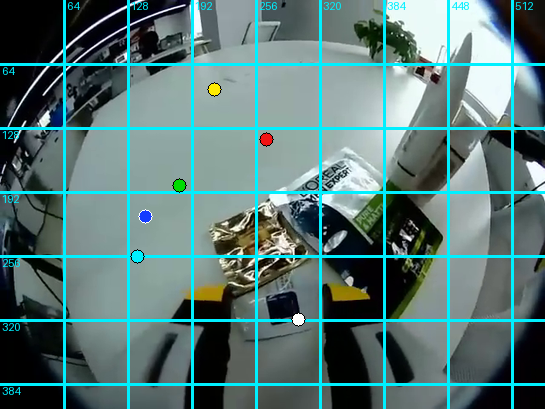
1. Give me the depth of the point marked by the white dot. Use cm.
That's 10.8 cm.
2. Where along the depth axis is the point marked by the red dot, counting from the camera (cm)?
That's 20.4 cm.
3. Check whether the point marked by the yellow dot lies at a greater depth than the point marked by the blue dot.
yes
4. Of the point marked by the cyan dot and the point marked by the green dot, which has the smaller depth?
The nearer one is the point marked by the cyan dot.
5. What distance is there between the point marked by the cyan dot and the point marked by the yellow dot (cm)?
33.6 cm or so.
